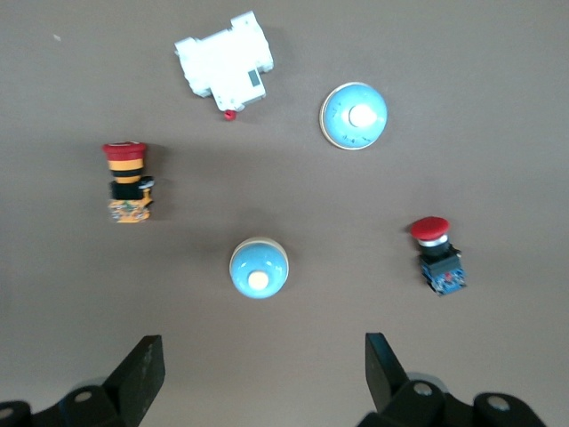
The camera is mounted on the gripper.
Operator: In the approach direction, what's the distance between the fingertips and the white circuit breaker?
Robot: The white circuit breaker lies ahead of the gripper tips, along the gripper axis, by 15.7 cm.
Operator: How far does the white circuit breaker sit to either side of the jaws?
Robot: The horizontal offset in the image from the tool tip to the white circuit breaker is 4.2 cm left.
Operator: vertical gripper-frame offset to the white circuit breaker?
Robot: In the wrist camera image, the vertical offset of the white circuit breaker from the gripper's pointing line is 17.6 cm up.
